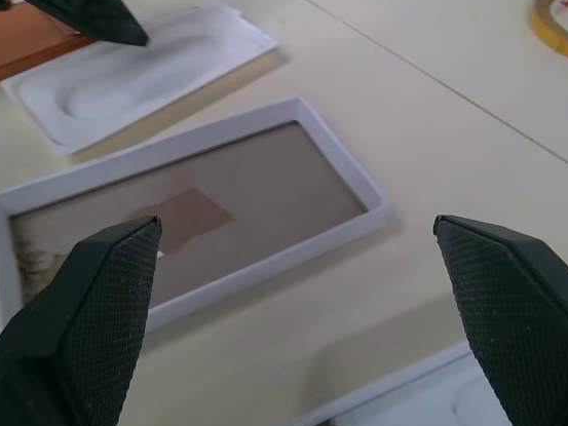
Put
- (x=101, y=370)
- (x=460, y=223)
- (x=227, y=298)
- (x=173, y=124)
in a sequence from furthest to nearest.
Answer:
(x=173, y=124) → (x=227, y=298) → (x=460, y=223) → (x=101, y=370)

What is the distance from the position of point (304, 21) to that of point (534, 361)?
318mm

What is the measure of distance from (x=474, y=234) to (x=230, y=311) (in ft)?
0.39

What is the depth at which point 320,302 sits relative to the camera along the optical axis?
18.7 centimetres

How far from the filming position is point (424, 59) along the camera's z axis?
0.989 ft

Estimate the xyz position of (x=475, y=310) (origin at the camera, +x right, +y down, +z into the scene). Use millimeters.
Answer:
(39, 20, 86)

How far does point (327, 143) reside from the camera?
0.800ft

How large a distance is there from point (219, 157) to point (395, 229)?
4.22 inches

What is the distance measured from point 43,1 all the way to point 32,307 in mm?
231

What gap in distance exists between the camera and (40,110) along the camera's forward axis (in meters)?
0.26

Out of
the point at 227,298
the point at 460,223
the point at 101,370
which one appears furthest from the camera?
the point at 227,298

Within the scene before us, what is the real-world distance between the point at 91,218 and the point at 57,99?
0.11 m

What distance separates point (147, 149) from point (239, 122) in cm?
5.7

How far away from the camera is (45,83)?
0.890 feet

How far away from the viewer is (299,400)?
15.9 centimetres

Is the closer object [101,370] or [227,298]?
[101,370]

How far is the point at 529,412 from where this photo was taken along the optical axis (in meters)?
0.07

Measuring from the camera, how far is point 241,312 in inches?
7.12

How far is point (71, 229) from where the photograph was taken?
0.20 metres

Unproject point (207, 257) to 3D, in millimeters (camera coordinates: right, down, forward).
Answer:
(-37, 21, 197)

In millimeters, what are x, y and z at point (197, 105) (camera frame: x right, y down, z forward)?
(-57, -72, 265)

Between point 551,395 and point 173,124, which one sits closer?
point 551,395

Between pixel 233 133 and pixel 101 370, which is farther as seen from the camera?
pixel 233 133
